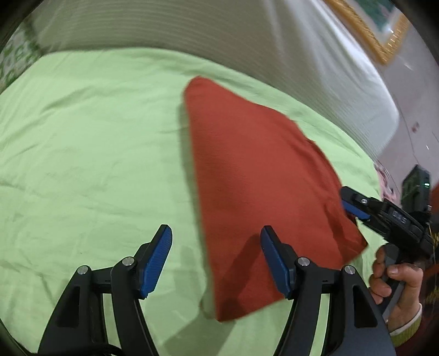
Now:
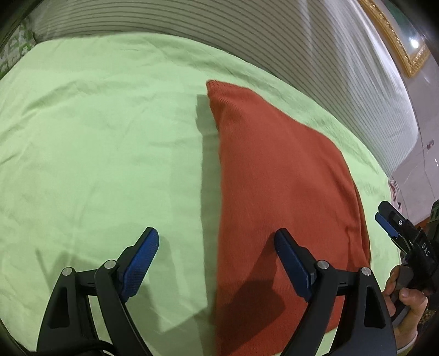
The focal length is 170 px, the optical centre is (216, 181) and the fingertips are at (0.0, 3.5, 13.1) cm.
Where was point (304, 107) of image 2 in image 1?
[281, 102]
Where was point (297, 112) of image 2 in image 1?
[274, 106]
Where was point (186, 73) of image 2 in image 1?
[180, 80]
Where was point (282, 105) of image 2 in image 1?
[260, 101]
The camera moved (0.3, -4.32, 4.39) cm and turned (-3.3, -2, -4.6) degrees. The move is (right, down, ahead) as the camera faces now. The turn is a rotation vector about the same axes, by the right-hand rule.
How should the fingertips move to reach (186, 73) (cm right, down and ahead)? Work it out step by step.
Match in image 1: (180, 80)
Lens distortion: too large to triangulate
Estimated depth ~ 19.9 cm
Right of the camera ~ -4.3 cm
Down from the camera ~ -15.1 cm
Offset = (right, down, depth) - fingertips = (-4.3, -15.1, 19.9) - (0.0, 3.5, 13.1) = (-4.3, -18.6, 6.8) cm
Would closing now pinch that exact spot? no
